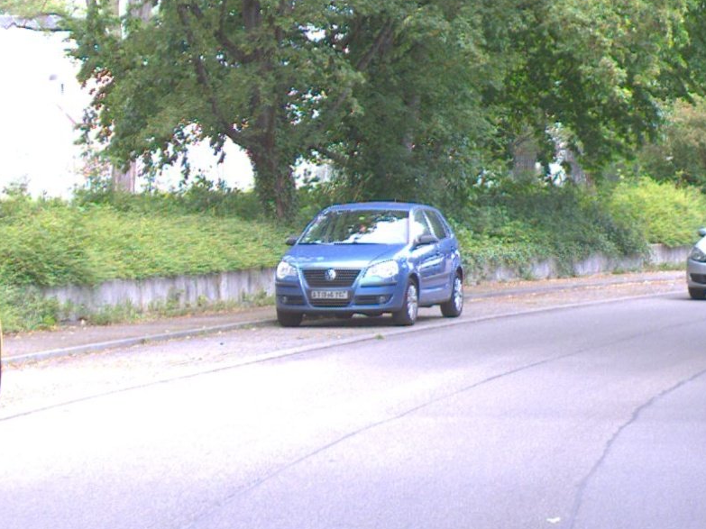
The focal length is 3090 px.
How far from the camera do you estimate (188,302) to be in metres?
37.9

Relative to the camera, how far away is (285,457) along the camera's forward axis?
1884cm

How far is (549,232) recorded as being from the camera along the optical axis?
5317cm

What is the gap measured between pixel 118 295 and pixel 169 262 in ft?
6.05

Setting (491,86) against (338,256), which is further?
(491,86)

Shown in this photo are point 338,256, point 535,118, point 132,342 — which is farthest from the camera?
point 535,118

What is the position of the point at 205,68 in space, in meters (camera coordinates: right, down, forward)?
(-2.14, -2.83, 44.77)

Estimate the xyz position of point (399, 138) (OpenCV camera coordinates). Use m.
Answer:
(0.74, -1.96, 48.10)

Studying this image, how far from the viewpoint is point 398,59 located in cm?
4840

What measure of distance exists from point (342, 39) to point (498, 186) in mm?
4311

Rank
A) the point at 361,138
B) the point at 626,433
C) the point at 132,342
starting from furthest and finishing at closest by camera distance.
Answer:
the point at 361,138 > the point at 132,342 > the point at 626,433

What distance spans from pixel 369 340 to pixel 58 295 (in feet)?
14.0

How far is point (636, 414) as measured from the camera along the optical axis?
23.0m

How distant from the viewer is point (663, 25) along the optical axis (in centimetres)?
4604

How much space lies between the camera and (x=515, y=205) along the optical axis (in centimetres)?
5264

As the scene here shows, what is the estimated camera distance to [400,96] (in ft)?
155

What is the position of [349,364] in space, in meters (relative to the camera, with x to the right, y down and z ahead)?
(-0.03, 0.94, 29.31)

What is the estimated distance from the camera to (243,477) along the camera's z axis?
17450 mm

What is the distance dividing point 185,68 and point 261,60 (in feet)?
31.7

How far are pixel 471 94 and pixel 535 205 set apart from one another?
565 centimetres

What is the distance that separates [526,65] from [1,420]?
1103 inches

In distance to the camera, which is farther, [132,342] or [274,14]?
[274,14]
